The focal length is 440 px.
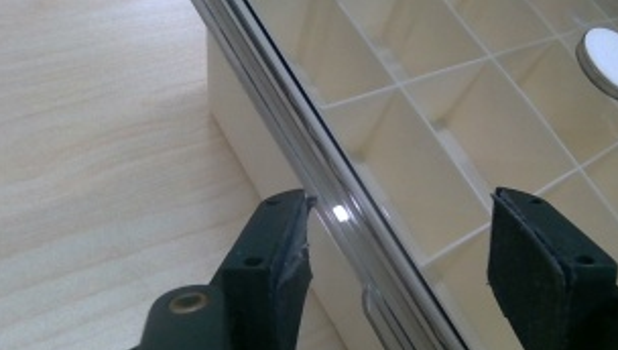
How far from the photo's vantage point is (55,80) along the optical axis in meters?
0.190

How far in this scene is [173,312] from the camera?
0.067 meters

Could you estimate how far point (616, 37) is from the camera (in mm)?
174

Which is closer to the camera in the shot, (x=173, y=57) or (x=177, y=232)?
(x=177, y=232)

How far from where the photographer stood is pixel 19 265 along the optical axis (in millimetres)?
153

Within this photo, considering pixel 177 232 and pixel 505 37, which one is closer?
pixel 177 232

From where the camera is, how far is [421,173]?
173 mm

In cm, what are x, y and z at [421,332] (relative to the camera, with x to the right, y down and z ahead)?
(2.5, 3.5, 9.4)

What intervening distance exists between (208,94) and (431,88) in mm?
100

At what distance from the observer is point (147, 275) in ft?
0.529

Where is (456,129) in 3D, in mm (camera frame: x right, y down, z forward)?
(77, -24, 222)

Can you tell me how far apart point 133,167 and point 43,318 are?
0.199ft

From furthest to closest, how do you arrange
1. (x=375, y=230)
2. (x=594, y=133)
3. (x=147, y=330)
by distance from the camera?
(x=594, y=133), (x=375, y=230), (x=147, y=330)

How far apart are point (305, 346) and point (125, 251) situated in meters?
0.074

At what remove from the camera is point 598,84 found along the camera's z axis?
0.163 metres

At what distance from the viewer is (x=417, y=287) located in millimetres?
97

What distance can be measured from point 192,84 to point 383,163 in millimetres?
93

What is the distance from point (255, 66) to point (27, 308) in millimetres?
108

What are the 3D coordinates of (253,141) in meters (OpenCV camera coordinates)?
(-0.020, -0.012, 0.167)

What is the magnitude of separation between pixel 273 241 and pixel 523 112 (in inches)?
6.02

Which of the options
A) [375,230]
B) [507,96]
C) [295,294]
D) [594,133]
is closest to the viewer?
[295,294]

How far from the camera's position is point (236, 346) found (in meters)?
0.072

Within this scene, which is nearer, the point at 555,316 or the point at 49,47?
the point at 555,316
